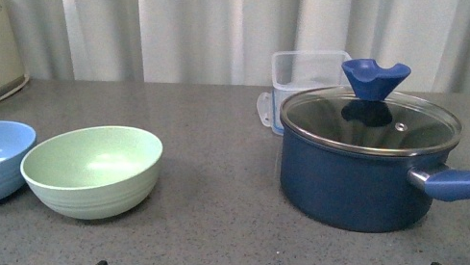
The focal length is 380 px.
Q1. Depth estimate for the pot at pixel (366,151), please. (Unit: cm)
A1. 31.6

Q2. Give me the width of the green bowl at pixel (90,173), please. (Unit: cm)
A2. 12.8

